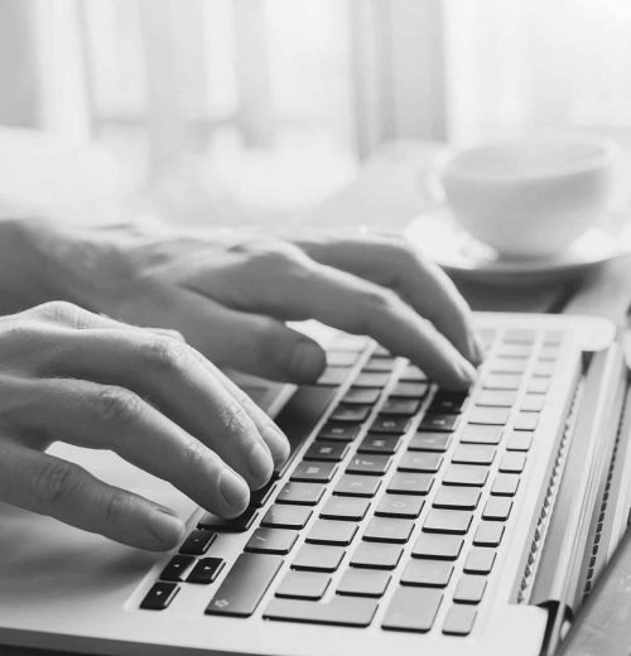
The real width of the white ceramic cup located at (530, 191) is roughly 89 mm.
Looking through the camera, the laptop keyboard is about 639 mm away.
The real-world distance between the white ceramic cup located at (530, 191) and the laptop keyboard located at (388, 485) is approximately 296 mm.
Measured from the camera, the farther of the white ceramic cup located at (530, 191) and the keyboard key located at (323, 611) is the white ceramic cup.
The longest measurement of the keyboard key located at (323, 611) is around 37 mm.
